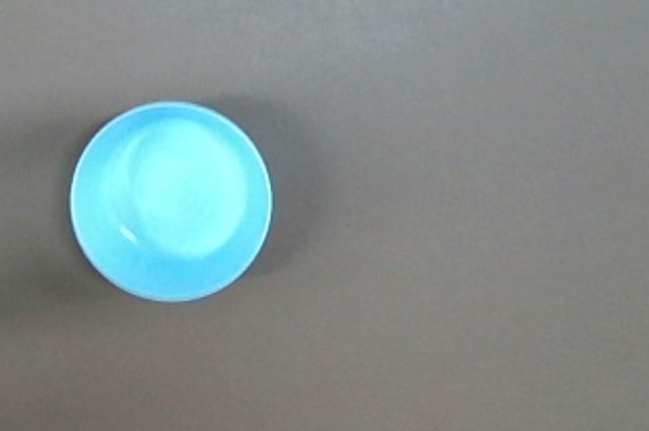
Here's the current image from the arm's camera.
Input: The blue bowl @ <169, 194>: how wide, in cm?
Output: 12.4 cm
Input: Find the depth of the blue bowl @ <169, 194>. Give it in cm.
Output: 50.8 cm
